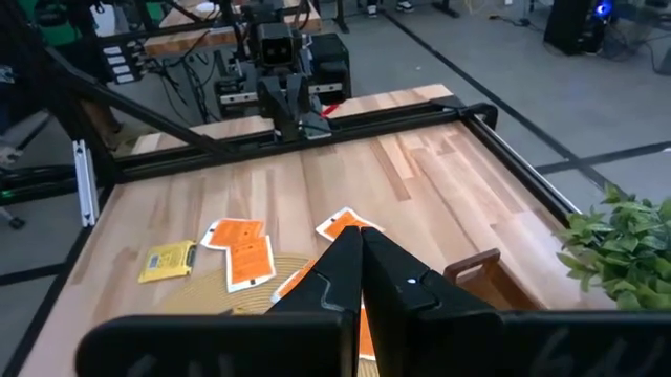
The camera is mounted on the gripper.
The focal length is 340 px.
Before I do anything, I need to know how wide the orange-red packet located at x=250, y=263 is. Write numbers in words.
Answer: seven centimetres
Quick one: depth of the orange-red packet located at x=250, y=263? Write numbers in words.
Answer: forty-eight centimetres
